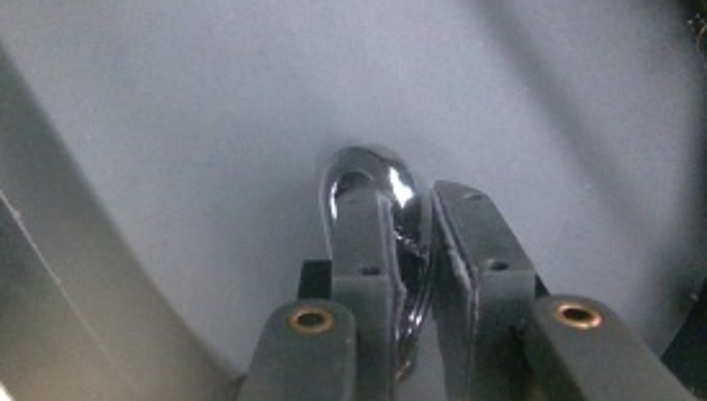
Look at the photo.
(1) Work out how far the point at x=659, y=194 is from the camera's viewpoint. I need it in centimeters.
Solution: 12.4 centimetres
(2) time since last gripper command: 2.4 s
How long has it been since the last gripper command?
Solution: 2.4 s
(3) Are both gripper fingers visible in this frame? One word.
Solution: Yes
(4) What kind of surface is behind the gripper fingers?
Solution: Smooth, plain grey surface
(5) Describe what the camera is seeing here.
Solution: Two dark grey gripper fingers with brass-coloured rings at their joints reach up from the bottom of the frame. A shiny, curved metallic-looking piece sits at the left finger, partly hidden by it. Behind them is a smooth grey surface with darker areas toward the edges.
